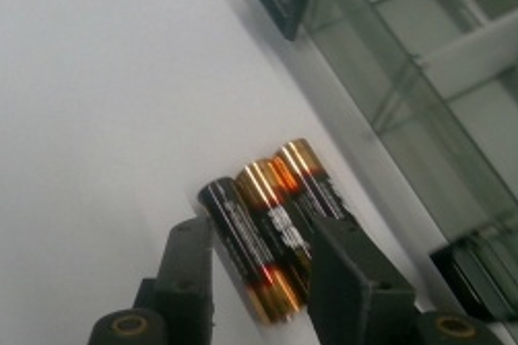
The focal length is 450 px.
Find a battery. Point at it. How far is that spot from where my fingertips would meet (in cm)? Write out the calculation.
Where the fingertips would meet: pixel (255, 261), depth: about 11.2 cm
Battery: pixel (277, 300), depth: about 13.6 cm
Forward = object depth - fingertip depth = 13.6 - 11.2 = 2.4 cm
Right of the fingertips: about 0.9 cm
Down from the fingertips: about 1.3 cm
Total distance = sqrt(forward^2 + right^2 + down^2) = sqrt(2.4^2 + 0.9^2 + 1.3^2) = 2.9 cm
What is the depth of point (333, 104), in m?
0.17
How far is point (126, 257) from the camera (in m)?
0.15
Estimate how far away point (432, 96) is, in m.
0.12
